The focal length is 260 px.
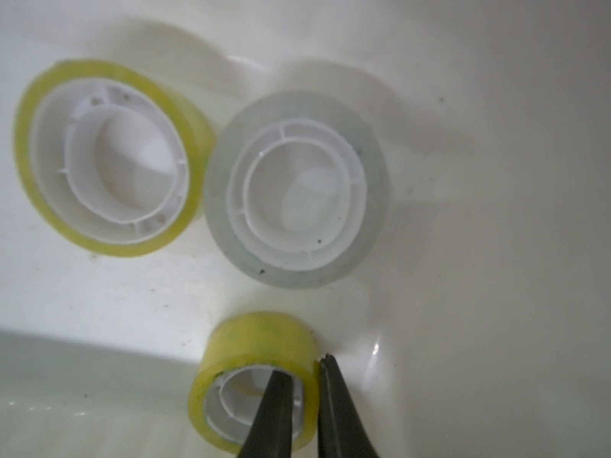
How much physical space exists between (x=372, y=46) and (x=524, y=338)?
0.411 feet

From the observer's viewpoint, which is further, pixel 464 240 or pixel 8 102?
pixel 464 240

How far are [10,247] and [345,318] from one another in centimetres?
11.4

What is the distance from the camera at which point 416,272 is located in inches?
3.81

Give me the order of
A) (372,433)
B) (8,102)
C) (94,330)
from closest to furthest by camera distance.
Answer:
(8,102)
(94,330)
(372,433)

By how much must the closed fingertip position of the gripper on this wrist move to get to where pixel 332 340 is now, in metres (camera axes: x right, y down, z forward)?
(0.011, -0.008, 0.006)

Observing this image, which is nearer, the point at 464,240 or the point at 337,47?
the point at 337,47

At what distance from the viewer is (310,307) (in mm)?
96

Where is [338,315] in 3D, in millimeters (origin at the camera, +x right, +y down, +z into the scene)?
(12, 30, 98)

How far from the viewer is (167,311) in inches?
3.62

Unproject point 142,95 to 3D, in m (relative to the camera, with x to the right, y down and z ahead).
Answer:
(-0.036, -0.028, 0.056)

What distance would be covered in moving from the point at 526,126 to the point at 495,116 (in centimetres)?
1.2

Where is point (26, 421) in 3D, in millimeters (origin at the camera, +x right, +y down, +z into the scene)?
(-109, 70, 99)

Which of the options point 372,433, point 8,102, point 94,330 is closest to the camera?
point 8,102

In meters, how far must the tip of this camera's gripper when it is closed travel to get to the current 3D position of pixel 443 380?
0.068

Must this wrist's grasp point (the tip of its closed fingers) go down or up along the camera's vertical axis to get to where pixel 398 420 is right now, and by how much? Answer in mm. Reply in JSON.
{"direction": "down", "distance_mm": 35}

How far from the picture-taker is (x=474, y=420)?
12.7 centimetres

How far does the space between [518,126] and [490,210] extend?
2.7 centimetres

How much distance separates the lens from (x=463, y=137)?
0.083m

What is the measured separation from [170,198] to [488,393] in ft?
0.506

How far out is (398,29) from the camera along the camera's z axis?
72 mm

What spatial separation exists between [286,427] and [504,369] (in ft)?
0.353

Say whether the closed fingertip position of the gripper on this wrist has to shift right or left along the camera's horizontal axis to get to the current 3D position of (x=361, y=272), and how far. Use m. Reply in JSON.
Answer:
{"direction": "right", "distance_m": 0.021}

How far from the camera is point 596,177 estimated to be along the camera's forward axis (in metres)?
0.091

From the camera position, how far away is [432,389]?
118 mm

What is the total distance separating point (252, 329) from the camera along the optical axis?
0.086 metres

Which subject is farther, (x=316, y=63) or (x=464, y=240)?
(x=464, y=240)
